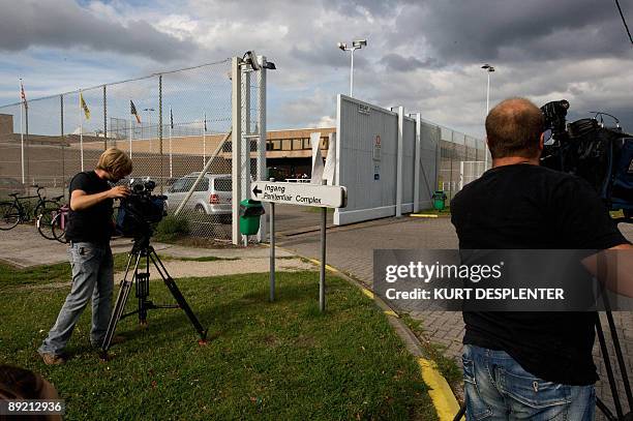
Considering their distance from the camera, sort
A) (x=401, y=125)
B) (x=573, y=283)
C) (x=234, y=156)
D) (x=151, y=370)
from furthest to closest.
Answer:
(x=401, y=125), (x=234, y=156), (x=151, y=370), (x=573, y=283)

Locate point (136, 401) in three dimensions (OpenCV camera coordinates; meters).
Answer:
(-1.31, 1.39, 3.46)

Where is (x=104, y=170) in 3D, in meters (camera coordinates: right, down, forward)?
(-1.92, -0.37, 4.33)

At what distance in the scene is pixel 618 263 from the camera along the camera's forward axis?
1.59 meters

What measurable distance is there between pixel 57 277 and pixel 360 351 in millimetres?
5548

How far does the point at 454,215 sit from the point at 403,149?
1744 cm

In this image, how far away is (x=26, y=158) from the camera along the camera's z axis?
17.9m

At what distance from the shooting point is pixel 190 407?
343cm

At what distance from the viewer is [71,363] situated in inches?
162

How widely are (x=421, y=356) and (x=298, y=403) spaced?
1.47m

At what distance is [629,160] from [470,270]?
126 cm

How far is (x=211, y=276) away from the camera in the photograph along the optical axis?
7.57 metres

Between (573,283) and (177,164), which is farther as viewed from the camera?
(177,164)

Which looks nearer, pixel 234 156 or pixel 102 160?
pixel 102 160

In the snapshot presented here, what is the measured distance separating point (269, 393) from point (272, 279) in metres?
2.42

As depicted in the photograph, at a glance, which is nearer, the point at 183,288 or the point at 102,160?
the point at 102,160

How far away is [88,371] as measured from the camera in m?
3.97

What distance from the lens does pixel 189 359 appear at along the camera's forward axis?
4230 mm

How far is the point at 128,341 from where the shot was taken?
15.3 feet

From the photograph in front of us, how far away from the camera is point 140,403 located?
343cm

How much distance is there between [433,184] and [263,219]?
44.7ft

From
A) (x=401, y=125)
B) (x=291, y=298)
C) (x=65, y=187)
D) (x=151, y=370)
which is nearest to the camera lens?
(x=151, y=370)

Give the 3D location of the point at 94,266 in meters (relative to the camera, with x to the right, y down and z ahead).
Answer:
(-2.00, 0.50, 4.30)
